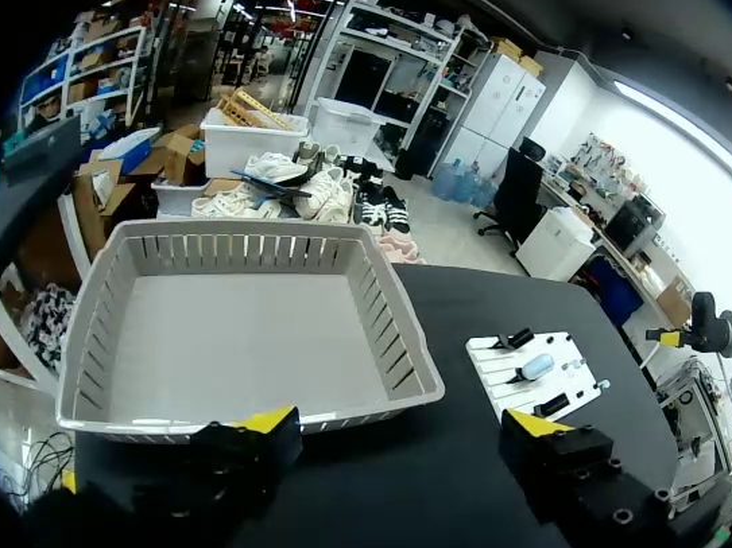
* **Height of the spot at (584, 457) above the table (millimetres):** 225
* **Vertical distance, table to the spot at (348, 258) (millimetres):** 28
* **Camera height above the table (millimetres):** 271
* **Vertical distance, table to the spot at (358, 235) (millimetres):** 68
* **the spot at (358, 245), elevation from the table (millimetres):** 54
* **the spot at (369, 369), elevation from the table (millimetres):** 0
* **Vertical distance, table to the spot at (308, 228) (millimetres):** 72
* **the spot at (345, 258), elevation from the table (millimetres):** 27
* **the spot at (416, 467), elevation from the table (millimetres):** 0
